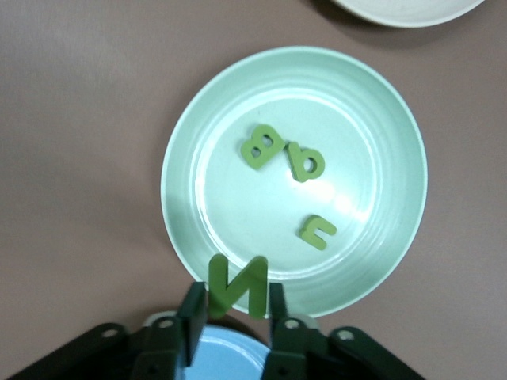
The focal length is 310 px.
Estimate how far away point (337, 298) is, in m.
0.24
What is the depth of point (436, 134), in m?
0.26
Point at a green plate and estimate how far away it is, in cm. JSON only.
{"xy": [178, 158], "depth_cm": 20.8}
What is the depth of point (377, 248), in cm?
24.7
